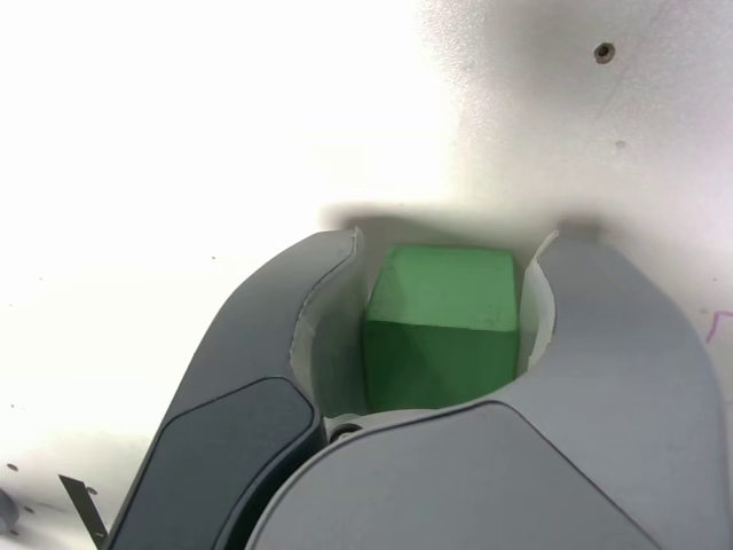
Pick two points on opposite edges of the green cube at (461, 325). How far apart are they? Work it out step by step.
Actual size: about 3.8 cm
Endpoints: (363, 329), (518, 323)
Size in the image = sqrt((518 - 363)^2 + (329 - 323)^2) = 155 px
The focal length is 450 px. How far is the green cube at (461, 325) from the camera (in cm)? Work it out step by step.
Distance = focal length * actual size / size in the image = 450 * 3.8 / 155 = 11.0 cm
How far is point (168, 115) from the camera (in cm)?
14.1
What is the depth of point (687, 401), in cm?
6.0
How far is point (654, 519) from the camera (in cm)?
4.8
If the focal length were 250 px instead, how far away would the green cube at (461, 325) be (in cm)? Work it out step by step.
Distance = focal length * actual size / size in the image = 250 * 3.8 / 155 = 6.1 cm
